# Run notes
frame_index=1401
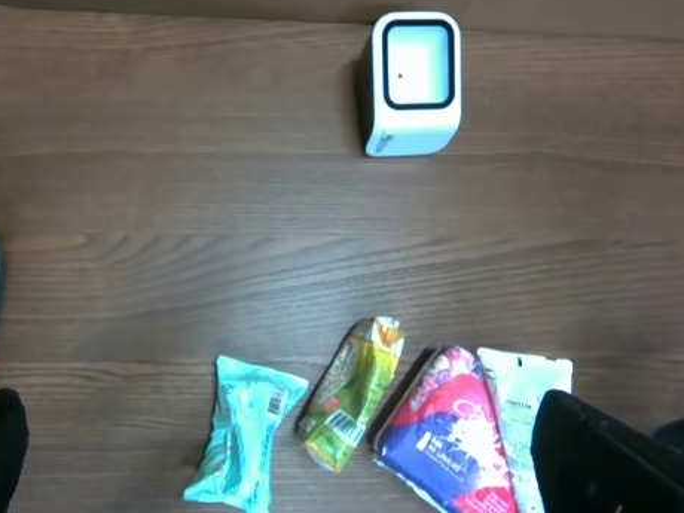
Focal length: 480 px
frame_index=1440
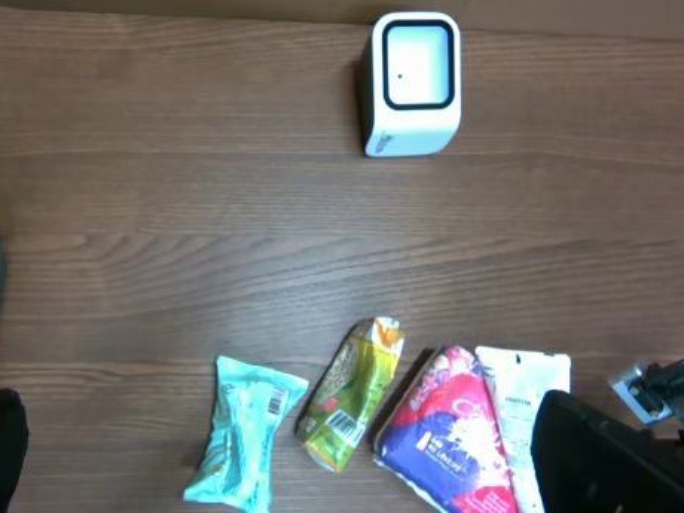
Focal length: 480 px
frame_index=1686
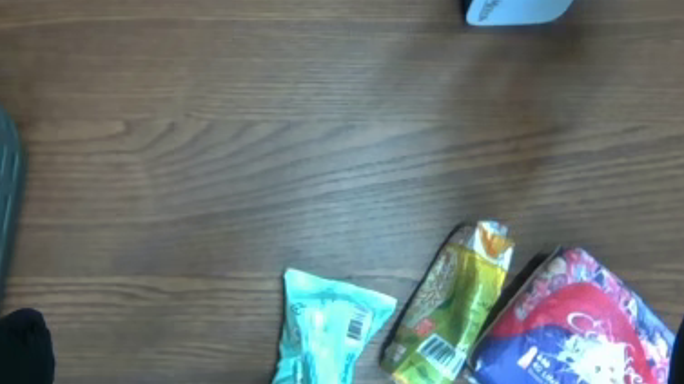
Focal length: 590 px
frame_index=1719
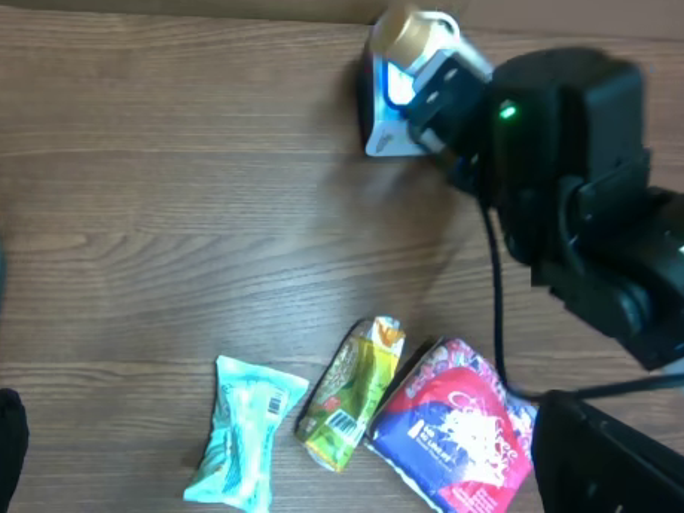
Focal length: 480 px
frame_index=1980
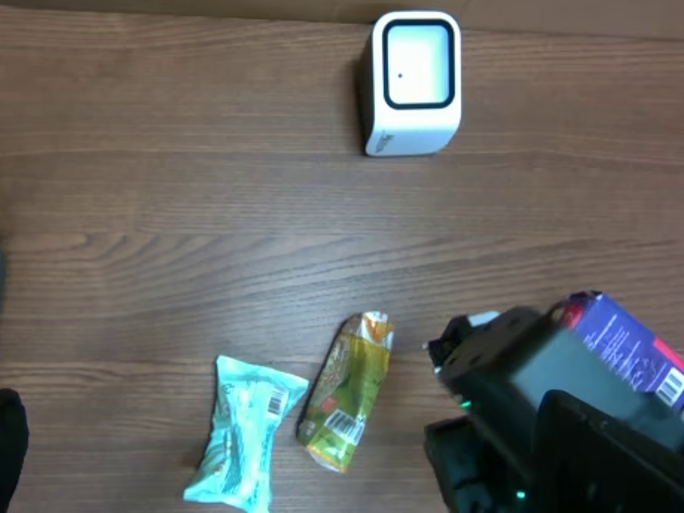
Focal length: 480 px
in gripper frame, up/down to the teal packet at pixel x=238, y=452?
down: 269 mm

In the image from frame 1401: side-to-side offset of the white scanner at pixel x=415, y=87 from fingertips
right: 138 mm

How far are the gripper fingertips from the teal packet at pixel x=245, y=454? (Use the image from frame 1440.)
348 mm

